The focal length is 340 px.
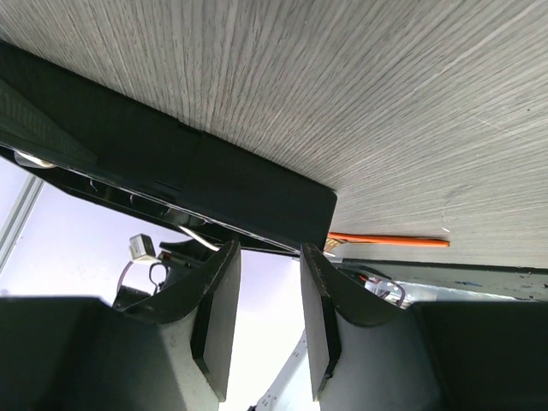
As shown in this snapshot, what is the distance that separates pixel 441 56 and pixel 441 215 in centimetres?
15.4

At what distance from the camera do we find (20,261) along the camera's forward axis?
826 mm

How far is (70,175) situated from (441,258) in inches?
16.62

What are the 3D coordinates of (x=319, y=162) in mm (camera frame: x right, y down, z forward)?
(27, -26, 203)

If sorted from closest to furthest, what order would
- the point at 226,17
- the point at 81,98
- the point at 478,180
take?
the point at 226,17 < the point at 478,180 < the point at 81,98

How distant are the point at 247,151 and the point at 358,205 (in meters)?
0.101

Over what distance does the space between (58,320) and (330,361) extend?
52 mm

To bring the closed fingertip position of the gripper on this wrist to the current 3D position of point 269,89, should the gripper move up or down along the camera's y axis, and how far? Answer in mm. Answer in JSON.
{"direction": "up", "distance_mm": 67}

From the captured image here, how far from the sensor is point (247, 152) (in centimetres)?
22.2

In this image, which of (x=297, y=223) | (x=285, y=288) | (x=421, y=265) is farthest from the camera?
(x=285, y=288)

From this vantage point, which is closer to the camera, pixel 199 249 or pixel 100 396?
pixel 100 396

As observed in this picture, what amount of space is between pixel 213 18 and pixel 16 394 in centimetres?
11.3

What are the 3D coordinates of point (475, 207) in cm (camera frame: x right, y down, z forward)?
(11.8, 0.1, 19.5)

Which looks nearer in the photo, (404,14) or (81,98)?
(404,14)

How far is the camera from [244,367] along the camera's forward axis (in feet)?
3.087

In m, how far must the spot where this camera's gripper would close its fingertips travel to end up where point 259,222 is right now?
0.069

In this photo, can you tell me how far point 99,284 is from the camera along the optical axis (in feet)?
2.847

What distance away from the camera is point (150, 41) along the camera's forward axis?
135 millimetres

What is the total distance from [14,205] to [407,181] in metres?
0.965

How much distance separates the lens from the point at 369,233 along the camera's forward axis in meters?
0.350

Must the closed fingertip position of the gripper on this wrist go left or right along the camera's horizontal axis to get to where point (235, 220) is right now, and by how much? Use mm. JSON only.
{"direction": "left", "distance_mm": 22}

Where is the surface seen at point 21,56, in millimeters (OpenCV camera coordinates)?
(-137, -81, 179)

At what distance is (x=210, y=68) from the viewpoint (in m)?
0.141

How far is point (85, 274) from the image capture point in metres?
0.861

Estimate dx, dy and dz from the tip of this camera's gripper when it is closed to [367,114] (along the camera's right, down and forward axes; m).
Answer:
(0.041, -0.055, -0.012)

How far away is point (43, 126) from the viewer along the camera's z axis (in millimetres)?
177

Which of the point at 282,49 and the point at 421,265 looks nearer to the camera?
the point at 282,49
